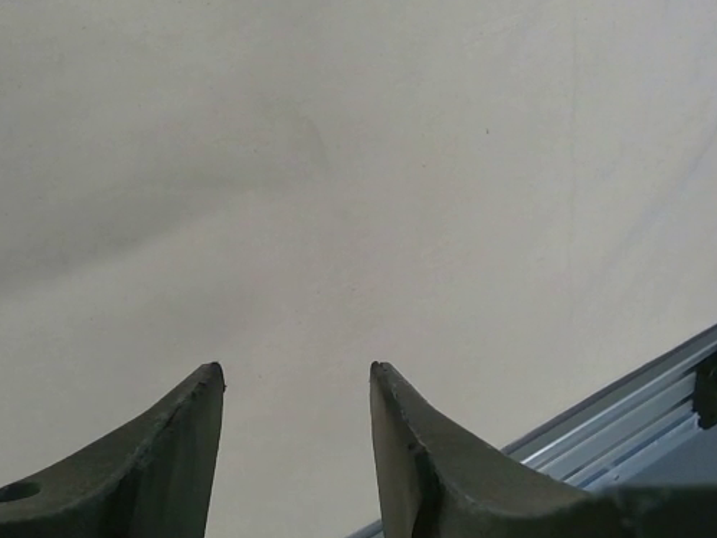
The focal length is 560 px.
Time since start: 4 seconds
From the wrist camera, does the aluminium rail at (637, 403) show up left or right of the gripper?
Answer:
Right
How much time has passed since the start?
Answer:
4 seconds have passed since the start.
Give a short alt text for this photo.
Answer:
Open gripper above a bare pale surface
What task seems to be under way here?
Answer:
No clear task can be made out, as the gripper is open and holding nothing.
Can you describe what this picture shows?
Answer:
Two dark gripper fingers are held open over a plain, pale surface, with a silvery metal rail crossing the lower right corner.
